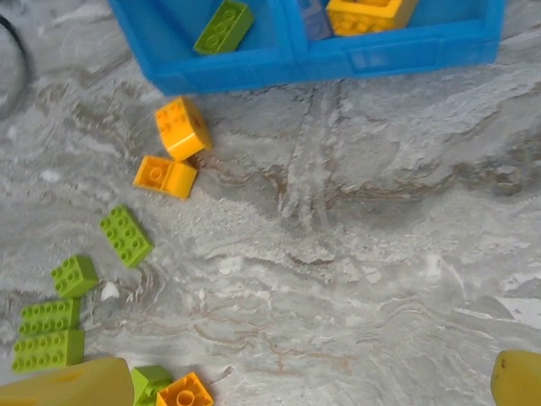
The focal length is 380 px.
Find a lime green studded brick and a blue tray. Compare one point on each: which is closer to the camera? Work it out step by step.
Lime green studded brick: at (233, 19), depth ≈ 37.9 cm
Blue tray: at (450, 33), depth ≈ 26.4 cm
Depths: 26.4 < 37.9
Closer to the camera: blue tray
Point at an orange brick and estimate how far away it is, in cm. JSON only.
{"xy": [186, 399], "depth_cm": 29.6}
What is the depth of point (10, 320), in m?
0.395
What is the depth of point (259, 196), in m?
0.342
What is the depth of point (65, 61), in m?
0.487
